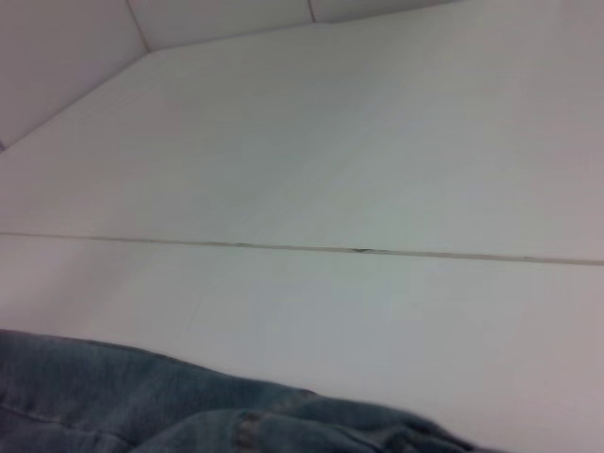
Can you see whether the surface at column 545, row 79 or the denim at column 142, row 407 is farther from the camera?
The surface at column 545, row 79
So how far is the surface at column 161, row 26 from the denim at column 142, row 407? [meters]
0.889 meters
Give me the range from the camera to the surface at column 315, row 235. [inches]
17.9 inches
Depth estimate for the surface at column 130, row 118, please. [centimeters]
86.2 centimeters
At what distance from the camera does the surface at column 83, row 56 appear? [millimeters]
1007 millimeters
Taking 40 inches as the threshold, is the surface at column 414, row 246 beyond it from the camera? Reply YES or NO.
NO
